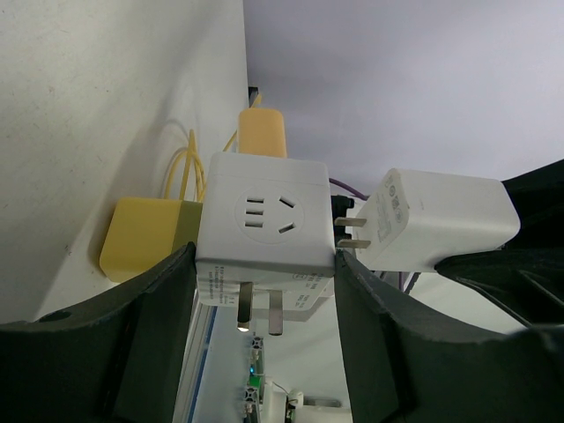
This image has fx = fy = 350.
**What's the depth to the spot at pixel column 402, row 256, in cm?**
Roughly 16.3 cm from the viewpoint.

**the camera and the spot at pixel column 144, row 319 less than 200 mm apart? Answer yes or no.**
Yes

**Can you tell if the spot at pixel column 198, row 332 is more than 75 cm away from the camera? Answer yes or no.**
No

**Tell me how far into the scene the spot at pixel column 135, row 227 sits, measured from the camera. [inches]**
6.7 in or so.

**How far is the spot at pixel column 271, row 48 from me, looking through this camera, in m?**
It's 0.601 m away.

